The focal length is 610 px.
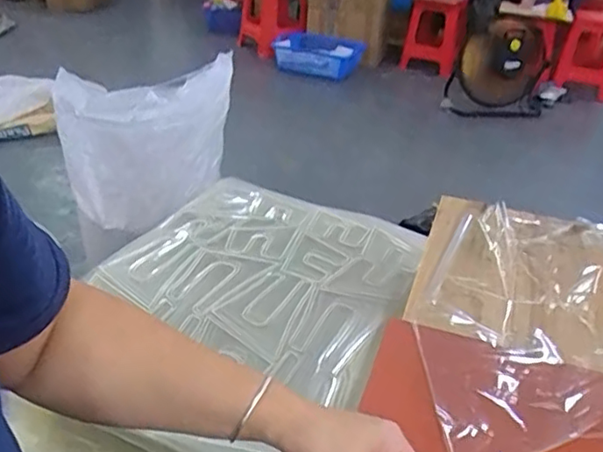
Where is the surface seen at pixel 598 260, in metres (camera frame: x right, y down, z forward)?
(0.371, 0.043, 0.765)

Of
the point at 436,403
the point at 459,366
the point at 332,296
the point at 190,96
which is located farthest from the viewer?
the point at 190,96

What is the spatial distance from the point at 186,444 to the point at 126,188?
2.498ft

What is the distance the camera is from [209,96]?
1.313 m

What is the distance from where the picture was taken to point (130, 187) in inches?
51.47

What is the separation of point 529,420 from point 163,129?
0.968 meters

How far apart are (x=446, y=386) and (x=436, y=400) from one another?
27mm

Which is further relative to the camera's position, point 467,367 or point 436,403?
point 467,367

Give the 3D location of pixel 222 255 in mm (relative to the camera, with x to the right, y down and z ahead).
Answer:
(-124, 46, 958)

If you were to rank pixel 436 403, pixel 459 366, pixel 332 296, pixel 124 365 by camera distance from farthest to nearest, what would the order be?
pixel 332 296, pixel 459 366, pixel 436 403, pixel 124 365

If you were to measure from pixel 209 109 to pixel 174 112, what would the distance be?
0.257 feet

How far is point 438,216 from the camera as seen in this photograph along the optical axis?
2.945ft

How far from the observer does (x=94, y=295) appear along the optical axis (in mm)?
450

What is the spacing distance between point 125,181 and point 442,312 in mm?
845

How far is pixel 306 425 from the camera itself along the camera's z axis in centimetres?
42.3

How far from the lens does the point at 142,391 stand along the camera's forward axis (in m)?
0.430

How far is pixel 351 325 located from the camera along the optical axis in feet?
2.716

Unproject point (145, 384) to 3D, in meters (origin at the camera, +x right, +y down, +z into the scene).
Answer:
(-0.110, 0.112, 0.429)

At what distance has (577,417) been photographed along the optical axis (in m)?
0.517

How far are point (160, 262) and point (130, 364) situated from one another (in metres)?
0.530

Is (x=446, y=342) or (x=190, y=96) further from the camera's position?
(x=190, y=96)

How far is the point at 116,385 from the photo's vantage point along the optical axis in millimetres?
430

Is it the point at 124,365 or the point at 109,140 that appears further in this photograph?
the point at 109,140
